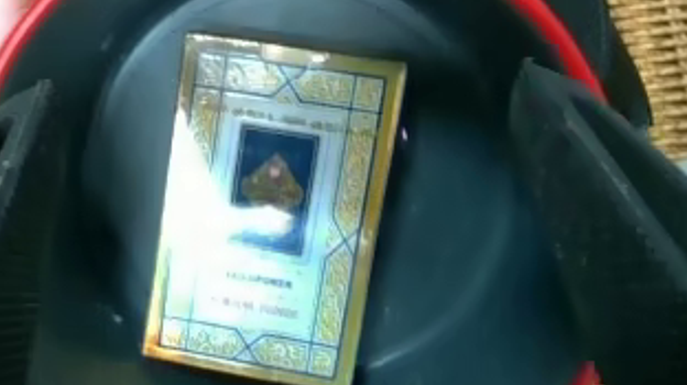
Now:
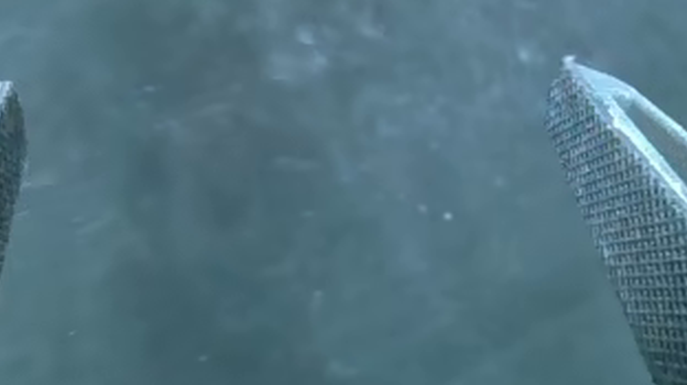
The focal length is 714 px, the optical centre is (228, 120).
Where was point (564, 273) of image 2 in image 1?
out of view
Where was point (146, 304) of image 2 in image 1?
out of view
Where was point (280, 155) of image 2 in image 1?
out of view
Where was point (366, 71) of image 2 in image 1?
out of view
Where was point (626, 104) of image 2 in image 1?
on the gripper
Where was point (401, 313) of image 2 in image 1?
out of view
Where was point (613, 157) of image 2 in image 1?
on the gripper
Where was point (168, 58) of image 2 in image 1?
out of view
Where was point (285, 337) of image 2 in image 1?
out of view
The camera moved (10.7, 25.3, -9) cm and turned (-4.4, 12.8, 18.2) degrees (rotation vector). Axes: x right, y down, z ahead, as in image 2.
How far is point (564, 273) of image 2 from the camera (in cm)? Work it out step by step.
In image 1: out of view, so can't triangulate
Depth ≈ 30.0 cm
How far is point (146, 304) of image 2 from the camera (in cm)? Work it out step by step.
In image 1: out of view, so can't triangulate
Depth ≈ 27.8 cm
